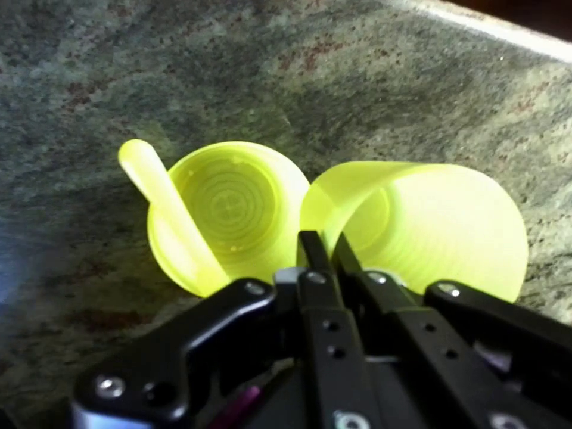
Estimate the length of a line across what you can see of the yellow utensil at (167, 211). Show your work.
Real size ≈ 11.4 cm
Edges: (128, 142), (208, 283)
Size in the image = √((208 - 128)² + (283 - 142)²) = 162 px
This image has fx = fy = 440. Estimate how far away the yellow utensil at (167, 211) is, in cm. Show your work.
Distance from the camera = focal length · real size / size in the image = 440 · 11.4 / 162 = 31.0 cm
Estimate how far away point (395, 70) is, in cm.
33.1
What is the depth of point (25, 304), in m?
0.357
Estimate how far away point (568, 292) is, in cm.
42.2
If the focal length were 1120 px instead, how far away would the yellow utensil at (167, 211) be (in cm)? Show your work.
Distance from the camera = focal length · real size / size in the image = 1120 · 11.4 / 162 = 78.8 cm
